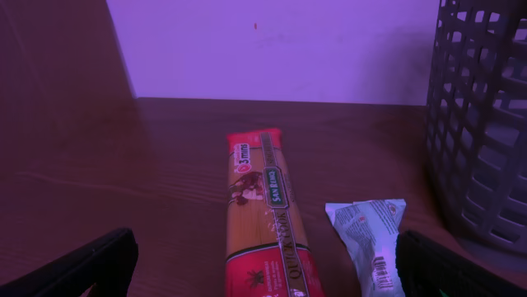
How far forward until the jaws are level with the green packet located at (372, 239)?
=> 10.7 centimetres
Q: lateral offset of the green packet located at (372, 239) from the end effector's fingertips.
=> right by 9.6 centimetres
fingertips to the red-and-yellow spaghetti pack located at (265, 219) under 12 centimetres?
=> no
